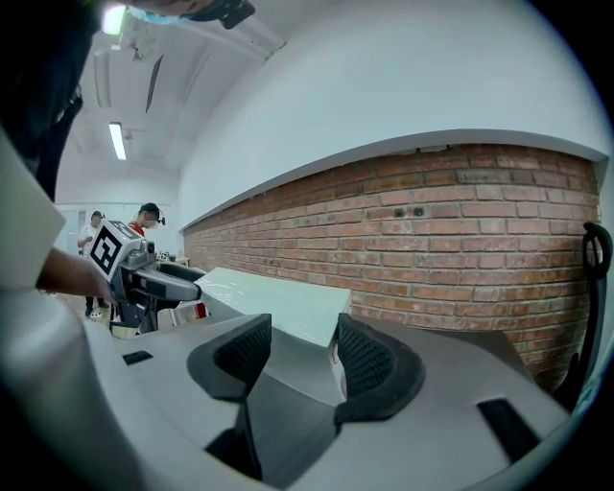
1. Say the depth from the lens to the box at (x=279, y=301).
11.4 cm
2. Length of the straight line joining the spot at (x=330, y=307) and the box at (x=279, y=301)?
4.2 cm
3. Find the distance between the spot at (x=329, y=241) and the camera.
67.6 cm
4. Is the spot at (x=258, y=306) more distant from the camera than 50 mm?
yes
